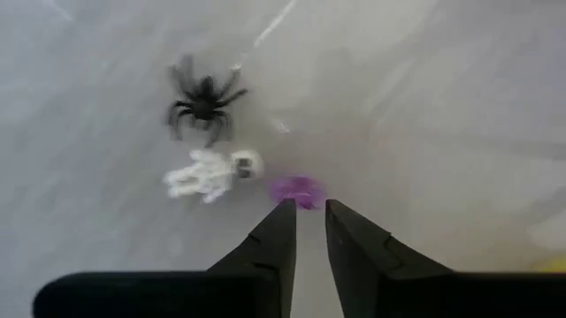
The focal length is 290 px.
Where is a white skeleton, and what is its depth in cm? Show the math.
Location: (205, 177)
Edge pixels: (165, 175), (258, 177)
Apparent size = √((258 - 165)² + (177 - 175)²) = 93 px
True size ≈ 3.4 cm
Depth = focal length · true size / apparent size = 290 · 3.4 / 93 = 10.6 cm
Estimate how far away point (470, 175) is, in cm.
14.1
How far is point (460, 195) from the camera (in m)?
0.142
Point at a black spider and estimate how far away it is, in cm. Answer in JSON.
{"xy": [203, 101], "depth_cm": 10.6}
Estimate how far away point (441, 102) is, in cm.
13.1
